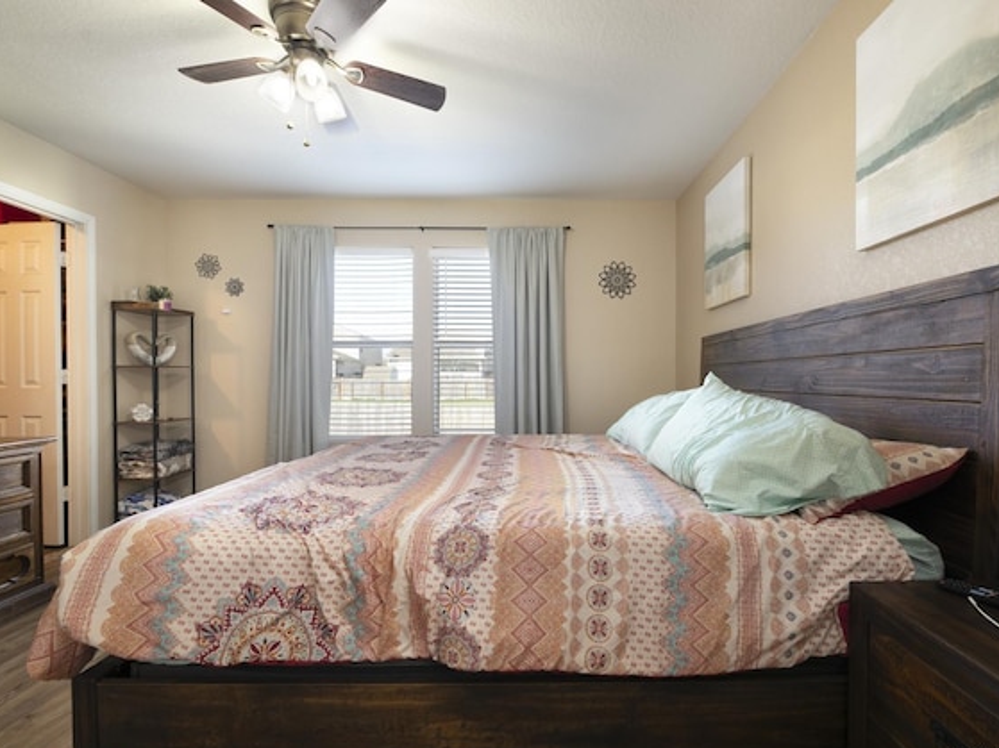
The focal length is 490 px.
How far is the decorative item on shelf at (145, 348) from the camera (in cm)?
351.4
